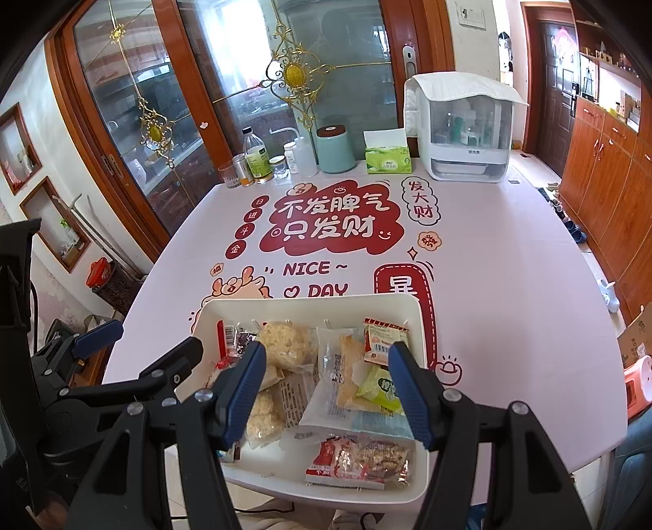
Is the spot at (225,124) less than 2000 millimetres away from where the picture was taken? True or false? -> True
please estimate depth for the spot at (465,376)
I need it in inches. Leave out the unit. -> 11.4
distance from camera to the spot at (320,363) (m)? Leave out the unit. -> 0.287
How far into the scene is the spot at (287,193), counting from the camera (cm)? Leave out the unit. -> 68.2
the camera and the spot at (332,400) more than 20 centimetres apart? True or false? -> True
